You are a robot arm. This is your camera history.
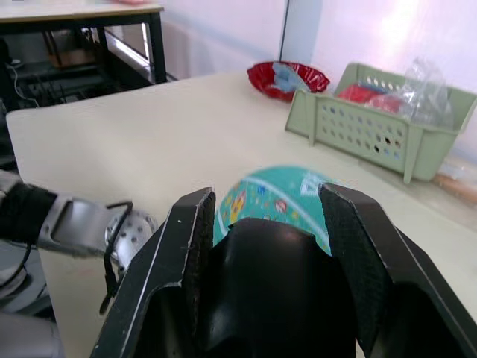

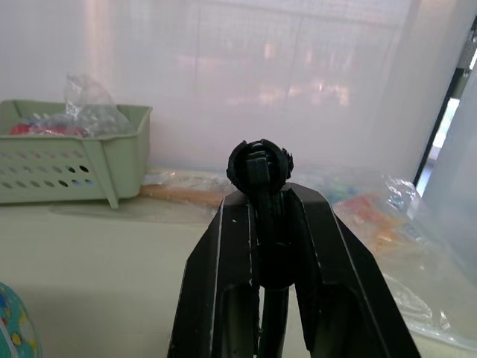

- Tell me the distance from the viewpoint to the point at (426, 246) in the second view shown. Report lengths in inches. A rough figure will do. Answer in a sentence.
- The z-distance from the camera to the point at (426, 246) in the second view shown is 18 inches.
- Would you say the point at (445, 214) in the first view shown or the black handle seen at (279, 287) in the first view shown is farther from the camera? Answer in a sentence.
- Of the point at (445, 214) in the first view shown and the black handle seen at (279, 287) in the first view shown, the one farther from the camera is the point at (445, 214) in the first view shown.
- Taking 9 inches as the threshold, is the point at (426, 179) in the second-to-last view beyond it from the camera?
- yes
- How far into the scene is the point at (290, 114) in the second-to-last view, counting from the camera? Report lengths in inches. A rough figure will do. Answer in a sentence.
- In camera coordinates, the point at (290, 114) in the second-to-last view has a depth of 25 inches.
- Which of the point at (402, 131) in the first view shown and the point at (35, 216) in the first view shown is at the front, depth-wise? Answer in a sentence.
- Between the point at (402, 131) in the first view shown and the point at (35, 216) in the first view shown, the one closer to the camera is the point at (35, 216) in the first view shown.
